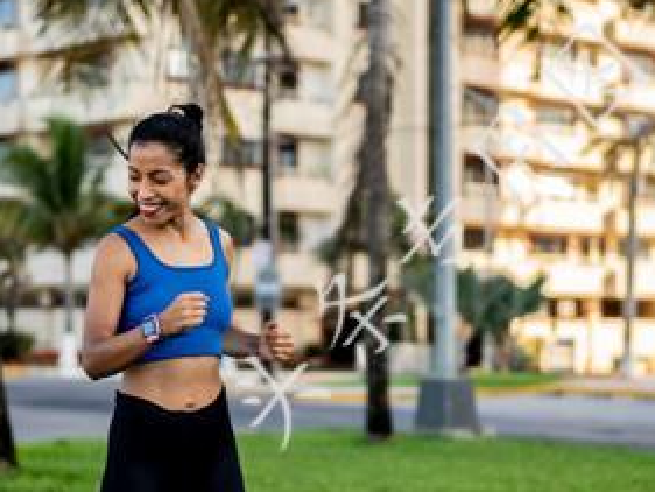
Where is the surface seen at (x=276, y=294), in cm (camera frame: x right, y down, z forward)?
(-19, 18, 676)

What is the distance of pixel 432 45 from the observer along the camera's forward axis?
587 cm

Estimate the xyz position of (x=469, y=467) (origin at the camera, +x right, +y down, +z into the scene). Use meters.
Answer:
(0.75, 1.18, 9.65)

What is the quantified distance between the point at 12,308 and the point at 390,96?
1074 centimetres

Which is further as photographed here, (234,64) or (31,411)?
(31,411)

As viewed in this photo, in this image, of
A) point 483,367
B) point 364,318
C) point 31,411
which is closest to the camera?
point 364,318

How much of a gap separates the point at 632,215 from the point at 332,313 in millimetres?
941

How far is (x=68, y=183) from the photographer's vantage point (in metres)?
10.6

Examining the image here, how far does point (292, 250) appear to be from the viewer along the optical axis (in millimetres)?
6632

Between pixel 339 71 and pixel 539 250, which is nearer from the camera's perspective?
pixel 539 250

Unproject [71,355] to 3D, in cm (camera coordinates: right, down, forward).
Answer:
(-206, 89, 1430)

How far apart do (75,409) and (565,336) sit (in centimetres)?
545

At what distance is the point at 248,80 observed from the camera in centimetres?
626

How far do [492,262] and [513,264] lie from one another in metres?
0.07

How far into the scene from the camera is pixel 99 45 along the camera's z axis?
610 centimetres

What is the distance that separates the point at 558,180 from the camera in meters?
5.49

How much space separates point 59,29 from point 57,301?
11.5 m

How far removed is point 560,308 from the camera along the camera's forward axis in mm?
5669

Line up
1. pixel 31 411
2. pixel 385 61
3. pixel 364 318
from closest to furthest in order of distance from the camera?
pixel 364 318 → pixel 385 61 → pixel 31 411

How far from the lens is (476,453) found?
33.7ft

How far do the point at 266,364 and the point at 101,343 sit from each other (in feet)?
8.17

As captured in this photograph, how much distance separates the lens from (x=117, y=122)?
723 cm

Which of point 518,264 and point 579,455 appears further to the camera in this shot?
point 579,455
